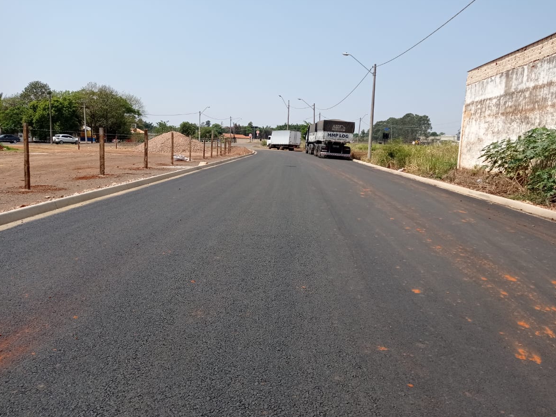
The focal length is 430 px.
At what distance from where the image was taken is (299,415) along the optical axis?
94.3 inches

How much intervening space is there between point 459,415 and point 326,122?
1400 inches

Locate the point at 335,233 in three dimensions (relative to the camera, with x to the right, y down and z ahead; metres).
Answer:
(0.93, 0.41, 6.85)

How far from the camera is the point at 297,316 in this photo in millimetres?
3663

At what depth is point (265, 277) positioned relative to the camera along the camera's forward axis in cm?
465

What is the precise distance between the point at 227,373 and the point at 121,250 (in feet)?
10.6

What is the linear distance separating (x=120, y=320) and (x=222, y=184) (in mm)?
9824

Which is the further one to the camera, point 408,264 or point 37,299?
point 408,264

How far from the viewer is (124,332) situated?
10.8 ft

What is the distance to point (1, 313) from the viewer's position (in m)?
3.57

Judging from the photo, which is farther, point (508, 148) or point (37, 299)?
point (508, 148)

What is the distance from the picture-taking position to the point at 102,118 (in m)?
78.4

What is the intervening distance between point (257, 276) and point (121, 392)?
88.6 inches

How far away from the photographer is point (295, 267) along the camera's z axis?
5.03m

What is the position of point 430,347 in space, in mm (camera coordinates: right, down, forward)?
(1152, 1053, 3193)

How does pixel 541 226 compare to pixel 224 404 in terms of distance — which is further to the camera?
pixel 541 226

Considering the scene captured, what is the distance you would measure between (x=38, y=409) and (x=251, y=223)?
5.14 m

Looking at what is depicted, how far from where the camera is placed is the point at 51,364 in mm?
2843

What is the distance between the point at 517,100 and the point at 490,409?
15068 millimetres

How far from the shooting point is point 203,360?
293 cm

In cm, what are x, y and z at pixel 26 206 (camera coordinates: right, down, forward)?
(-457, -4, 780)

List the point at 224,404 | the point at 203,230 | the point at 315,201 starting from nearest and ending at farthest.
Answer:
1. the point at 224,404
2. the point at 203,230
3. the point at 315,201

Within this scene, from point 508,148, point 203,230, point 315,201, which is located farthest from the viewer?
point 508,148
